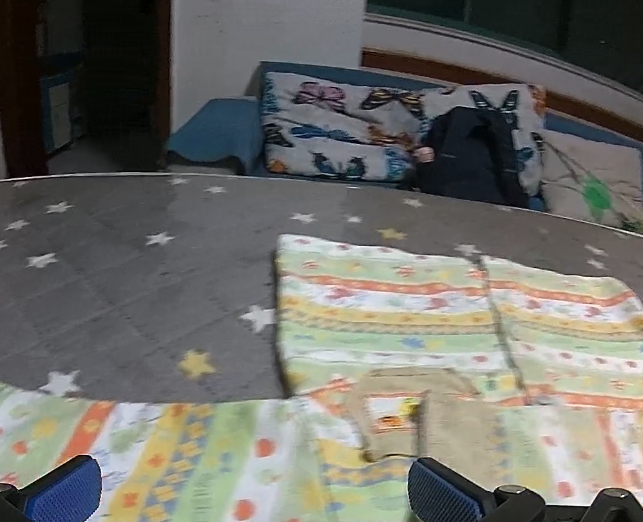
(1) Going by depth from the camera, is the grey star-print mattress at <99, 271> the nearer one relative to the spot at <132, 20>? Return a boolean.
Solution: True
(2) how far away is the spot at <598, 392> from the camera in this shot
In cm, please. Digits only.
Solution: 27.4
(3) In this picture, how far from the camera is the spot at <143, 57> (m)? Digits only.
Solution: 3.306
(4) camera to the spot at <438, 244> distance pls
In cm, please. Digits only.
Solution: 43.5
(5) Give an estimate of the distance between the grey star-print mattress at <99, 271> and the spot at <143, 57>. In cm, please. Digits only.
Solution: 358.5
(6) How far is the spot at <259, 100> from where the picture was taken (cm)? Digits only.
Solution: 175.2
